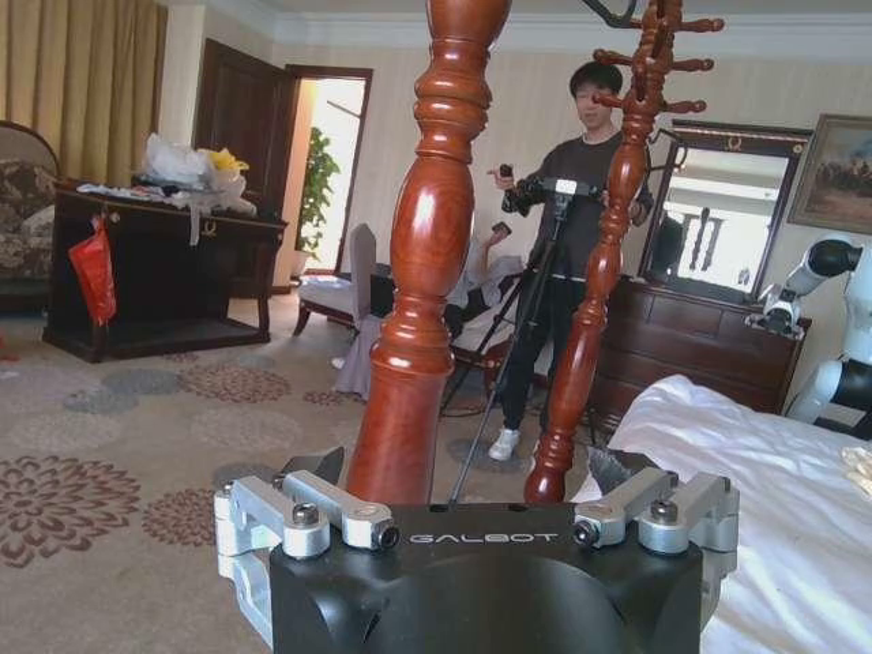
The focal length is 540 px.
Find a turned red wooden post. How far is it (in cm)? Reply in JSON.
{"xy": [391, 462], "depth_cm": 55.8}
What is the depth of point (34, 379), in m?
2.29
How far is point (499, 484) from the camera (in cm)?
219.5
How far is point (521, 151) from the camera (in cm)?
381.7
